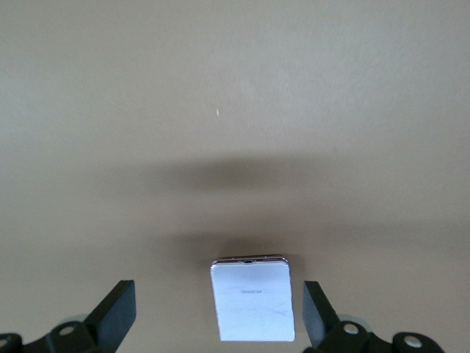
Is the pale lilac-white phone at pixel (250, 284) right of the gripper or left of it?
right
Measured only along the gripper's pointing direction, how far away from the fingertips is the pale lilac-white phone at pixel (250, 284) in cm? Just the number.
10.0
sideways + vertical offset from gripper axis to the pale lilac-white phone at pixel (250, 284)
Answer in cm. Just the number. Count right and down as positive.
(2.3, 4.6)
